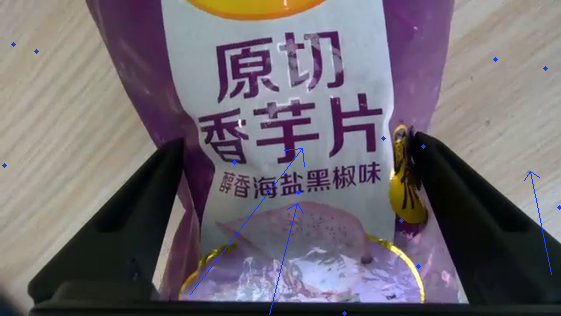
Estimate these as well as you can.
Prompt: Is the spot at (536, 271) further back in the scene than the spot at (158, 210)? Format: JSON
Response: {"value": false}

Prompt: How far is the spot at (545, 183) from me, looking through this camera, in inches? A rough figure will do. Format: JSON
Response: {"value_in": 6}

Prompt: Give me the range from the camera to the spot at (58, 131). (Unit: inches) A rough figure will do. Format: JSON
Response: {"value_in": 7}

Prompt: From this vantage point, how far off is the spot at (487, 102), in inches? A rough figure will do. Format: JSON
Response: {"value_in": 6}

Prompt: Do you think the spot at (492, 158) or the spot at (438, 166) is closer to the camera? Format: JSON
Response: {"value": "spot at (438, 166)"}

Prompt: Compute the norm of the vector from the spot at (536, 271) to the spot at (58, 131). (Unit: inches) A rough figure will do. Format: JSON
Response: {"value_in": 9}

